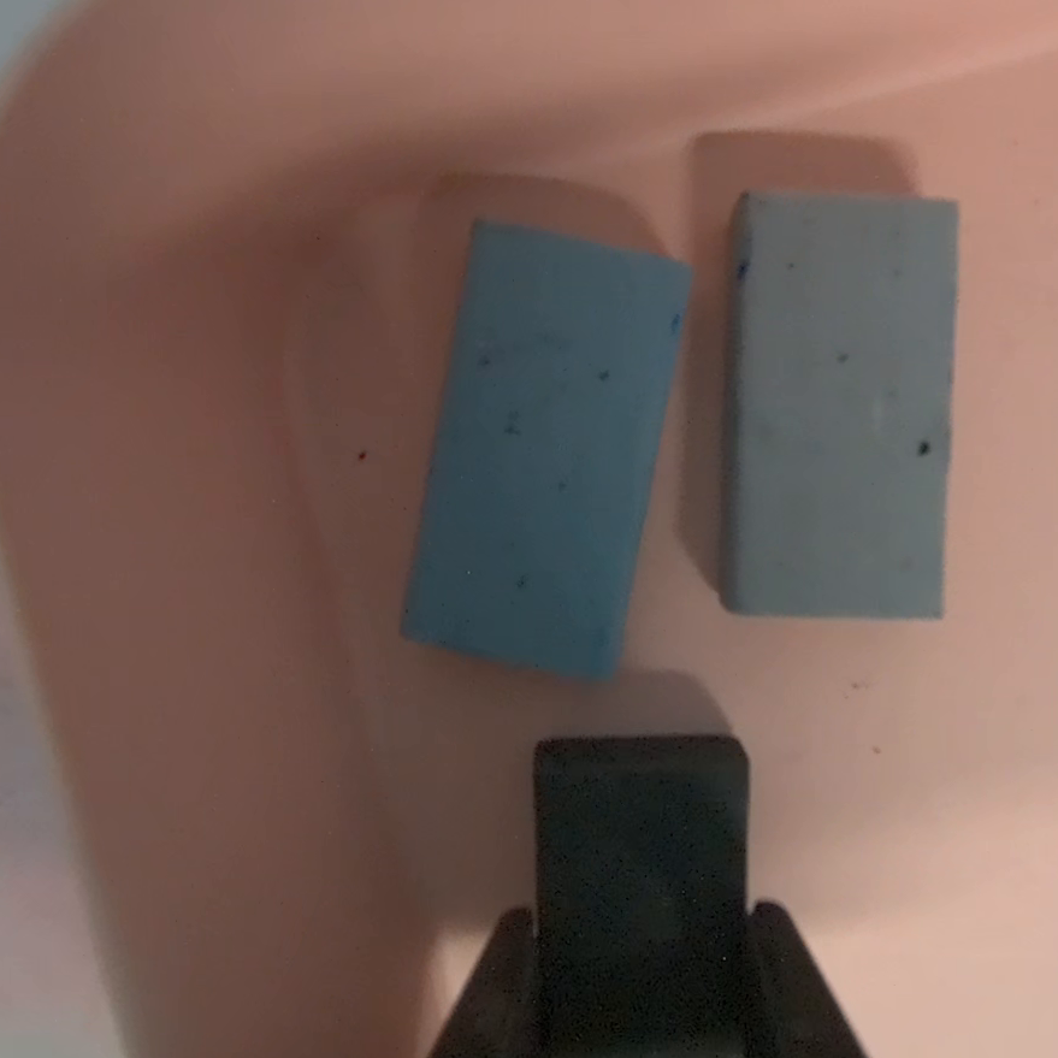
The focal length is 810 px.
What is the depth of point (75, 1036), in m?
0.10
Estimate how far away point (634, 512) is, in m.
0.09
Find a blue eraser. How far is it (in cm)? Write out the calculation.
Pixel: (567, 329)
Edges: (438, 430), (653, 471)
Apparent size = √((653 - 438)² + (471 - 430)²) = 219 px
Actual size ≈ 2.3 cm
Depth = focal length · actual size / apparent size = 810 · 2.3 / 219 = 8.5 cm
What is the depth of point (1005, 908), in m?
0.10
